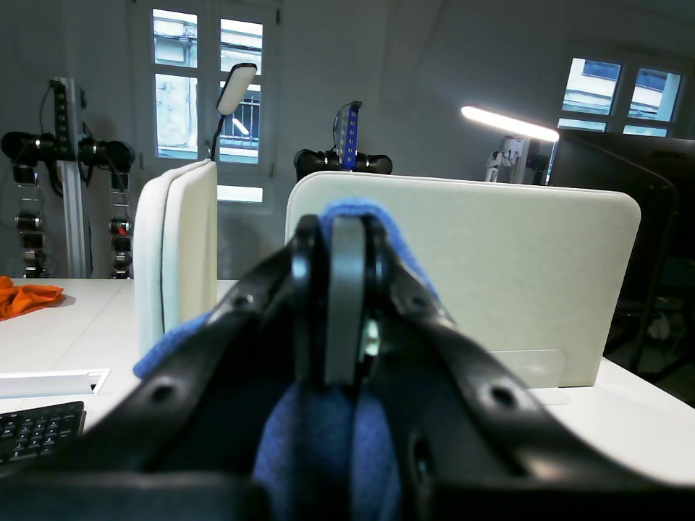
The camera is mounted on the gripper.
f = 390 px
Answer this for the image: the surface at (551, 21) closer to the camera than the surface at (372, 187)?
No.
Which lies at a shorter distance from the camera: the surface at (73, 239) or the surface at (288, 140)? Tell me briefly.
Going with the surface at (73, 239).
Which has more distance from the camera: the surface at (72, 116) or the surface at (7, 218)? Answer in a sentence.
The surface at (7, 218) is the farther one.
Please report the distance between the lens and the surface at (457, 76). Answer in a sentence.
Its depth is about 2.62 m.
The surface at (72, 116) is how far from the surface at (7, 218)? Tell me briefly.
1.37 m or so.
